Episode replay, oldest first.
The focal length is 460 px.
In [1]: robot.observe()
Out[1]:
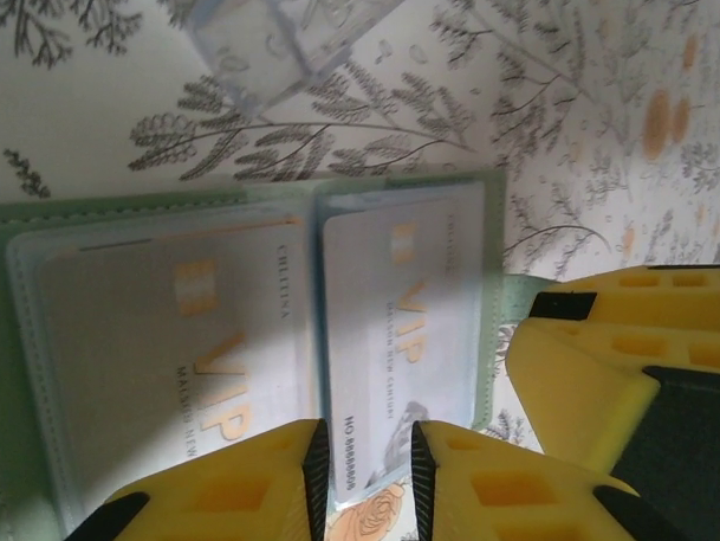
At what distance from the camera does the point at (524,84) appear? Looks like 17.1 centimetres.
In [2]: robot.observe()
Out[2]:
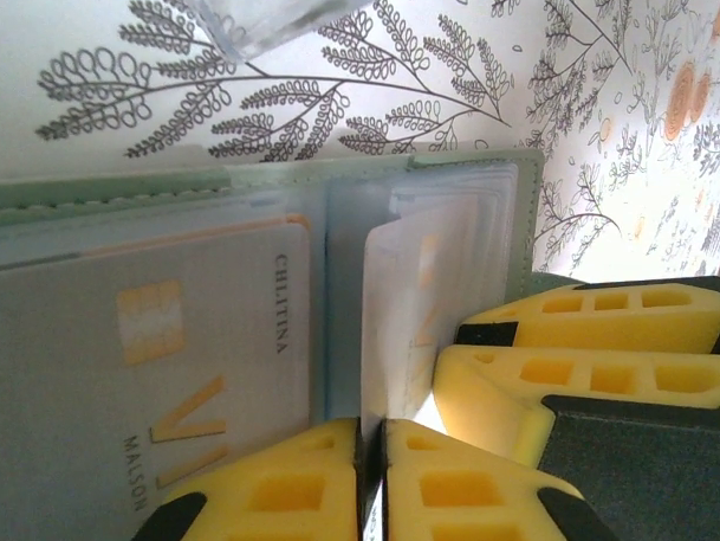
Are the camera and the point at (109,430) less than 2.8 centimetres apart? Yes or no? no
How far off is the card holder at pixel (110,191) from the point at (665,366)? The distance is about 9.9 centimetres.
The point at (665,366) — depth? I'd estimate 8.6 centimetres.
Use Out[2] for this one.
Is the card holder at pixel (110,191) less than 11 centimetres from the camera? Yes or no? yes
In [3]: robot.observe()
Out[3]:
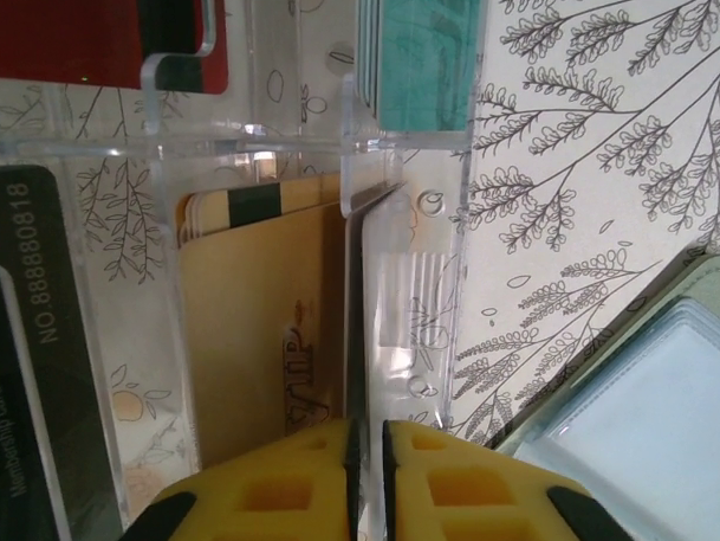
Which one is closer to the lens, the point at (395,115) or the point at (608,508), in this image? The point at (395,115) is closer.
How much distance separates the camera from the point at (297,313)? Around 8.9 centimetres.
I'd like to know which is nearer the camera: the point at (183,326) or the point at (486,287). Should be the point at (183,326).
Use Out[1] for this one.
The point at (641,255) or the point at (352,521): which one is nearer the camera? Going with the point at (352,521).
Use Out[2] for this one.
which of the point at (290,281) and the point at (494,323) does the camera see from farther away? The point at (494,323) lies farther out.
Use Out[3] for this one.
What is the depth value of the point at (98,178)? Somewhere near 14.5 centimetres.
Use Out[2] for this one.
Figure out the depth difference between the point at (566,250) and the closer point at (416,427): By about 10.1 centimetres.
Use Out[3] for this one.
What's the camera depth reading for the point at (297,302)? Roughly 8.9 centimetres.
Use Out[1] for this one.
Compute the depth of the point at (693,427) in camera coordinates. I'd estimate 8.0 centimetres.
